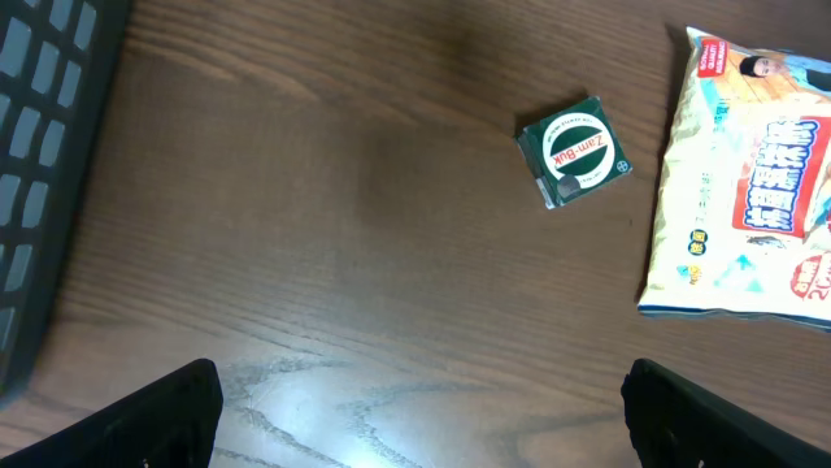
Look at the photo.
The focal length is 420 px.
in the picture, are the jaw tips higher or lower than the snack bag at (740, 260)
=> Lower
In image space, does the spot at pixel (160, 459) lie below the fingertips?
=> Yes
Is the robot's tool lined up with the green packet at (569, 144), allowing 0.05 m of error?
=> No
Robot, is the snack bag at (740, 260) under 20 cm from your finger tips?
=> No
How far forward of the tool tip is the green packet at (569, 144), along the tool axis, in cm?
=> Around 23.3 cm
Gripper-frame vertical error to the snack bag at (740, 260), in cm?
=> 8.3 cm down
